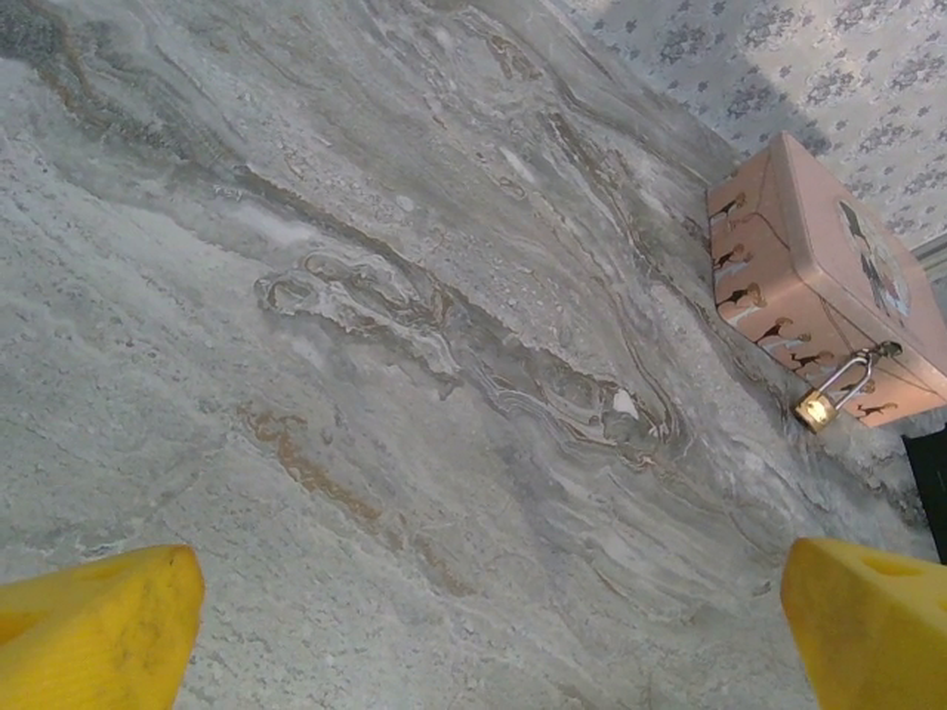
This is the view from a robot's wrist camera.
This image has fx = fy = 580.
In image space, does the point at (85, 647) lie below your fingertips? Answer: Yes.
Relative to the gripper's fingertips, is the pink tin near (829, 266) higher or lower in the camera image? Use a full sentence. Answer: The pink tin near (829, 266) is higher in the camera image.
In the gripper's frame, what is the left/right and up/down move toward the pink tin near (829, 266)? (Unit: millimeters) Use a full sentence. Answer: The alignment correction needed for the pink tin near (829, 266) in gripper coordinates is 258 millimeters to the right and 57 millimeters down.
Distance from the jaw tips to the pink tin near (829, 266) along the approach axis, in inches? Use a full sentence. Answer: Depth-wise, along the approach, the pink tin near (829, 266) lies in front of the fingers by 13.7 inches.
